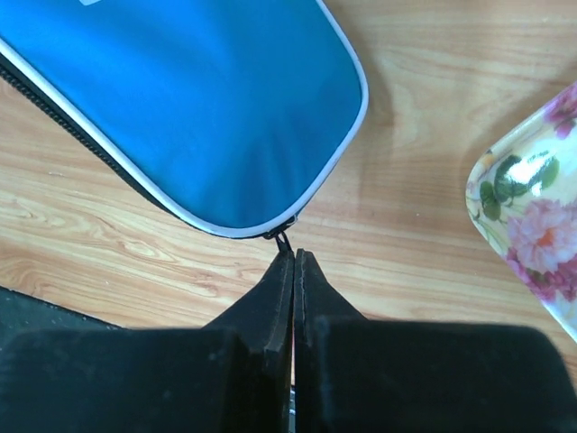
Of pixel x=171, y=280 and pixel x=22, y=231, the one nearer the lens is pixel x=171, y=280.
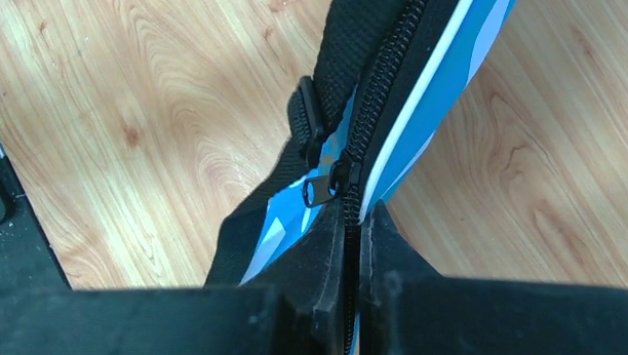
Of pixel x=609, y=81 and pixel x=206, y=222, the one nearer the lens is pixel x=609, y=81.
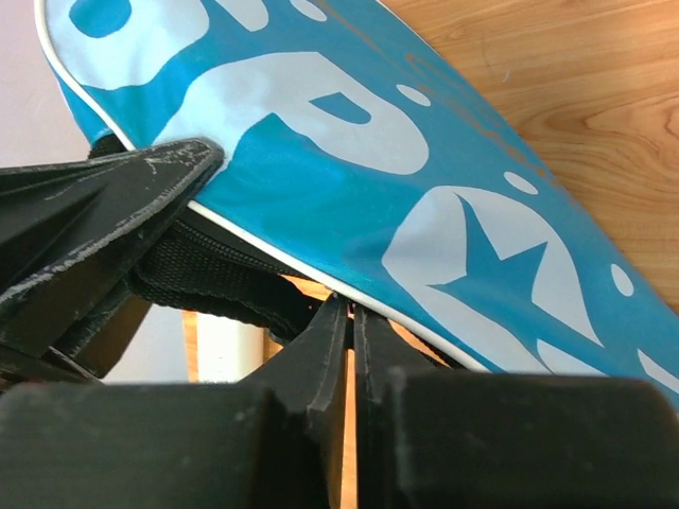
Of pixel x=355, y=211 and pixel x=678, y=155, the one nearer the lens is pixel x=355, y=211.
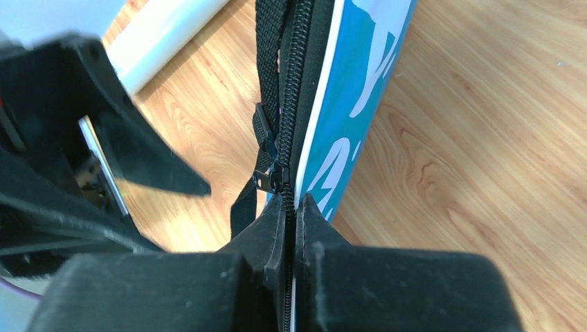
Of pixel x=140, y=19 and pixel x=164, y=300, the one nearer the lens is pixel x=164, y=300.
